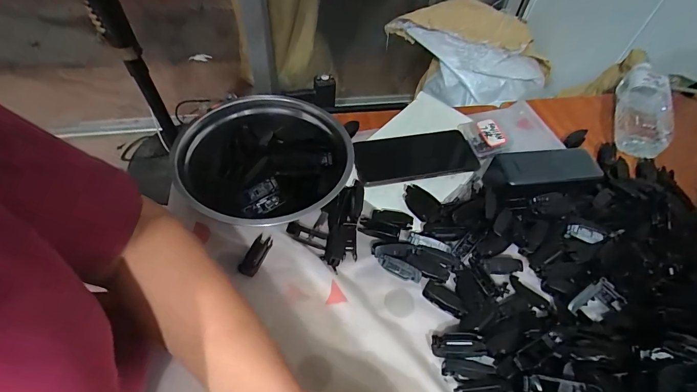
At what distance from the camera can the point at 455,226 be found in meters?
0.415

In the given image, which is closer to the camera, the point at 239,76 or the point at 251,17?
the point at 251,17

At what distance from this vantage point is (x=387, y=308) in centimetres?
37.0

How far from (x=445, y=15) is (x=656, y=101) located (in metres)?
0.606

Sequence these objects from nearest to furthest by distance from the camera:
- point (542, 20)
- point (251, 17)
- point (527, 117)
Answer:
point (527, 117) < point (542, 20) < point (251, 17)

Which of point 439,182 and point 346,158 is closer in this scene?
point 346,158

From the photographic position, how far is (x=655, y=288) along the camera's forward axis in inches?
14.66

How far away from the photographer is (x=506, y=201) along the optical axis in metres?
0.439

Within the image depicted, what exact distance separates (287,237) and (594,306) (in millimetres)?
341

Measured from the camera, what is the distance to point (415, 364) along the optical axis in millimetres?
342

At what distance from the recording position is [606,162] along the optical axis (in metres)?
0.503

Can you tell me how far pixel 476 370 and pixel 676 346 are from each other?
0.167 meters

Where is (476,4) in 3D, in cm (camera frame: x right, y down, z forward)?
(36.3, -54.2, 101.1)

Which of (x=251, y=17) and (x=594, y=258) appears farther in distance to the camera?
(x=251, y=17)

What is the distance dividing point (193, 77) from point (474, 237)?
5.297 ft

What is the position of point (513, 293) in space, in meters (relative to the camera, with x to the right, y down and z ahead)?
(0.179, 0.106, 0.389)

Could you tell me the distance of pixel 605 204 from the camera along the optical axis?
1.455ft

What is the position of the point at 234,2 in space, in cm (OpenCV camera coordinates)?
(-38.8, -65.5, 121.0)

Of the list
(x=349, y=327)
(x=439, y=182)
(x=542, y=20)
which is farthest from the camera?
(x=542, y=20)

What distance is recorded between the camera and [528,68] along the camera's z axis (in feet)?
3.295

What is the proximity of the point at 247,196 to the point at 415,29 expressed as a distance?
890 mm

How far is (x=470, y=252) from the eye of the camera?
0.408 m

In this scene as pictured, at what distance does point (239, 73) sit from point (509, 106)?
1.255 metres
